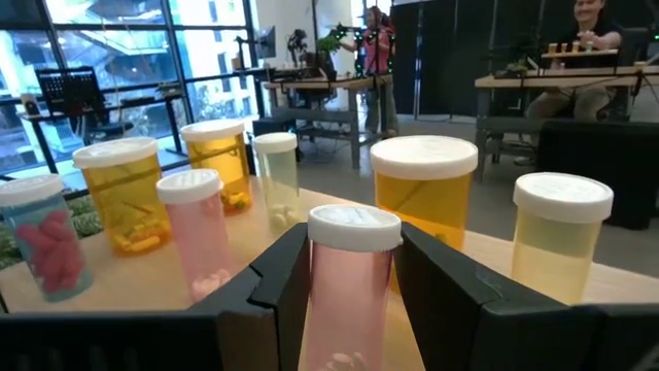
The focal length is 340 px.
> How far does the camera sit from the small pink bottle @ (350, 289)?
0.090 meters.
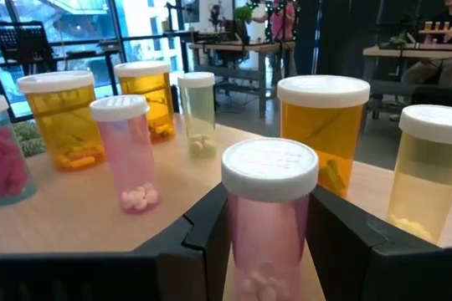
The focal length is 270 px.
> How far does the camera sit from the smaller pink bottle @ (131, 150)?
0.140 meters.
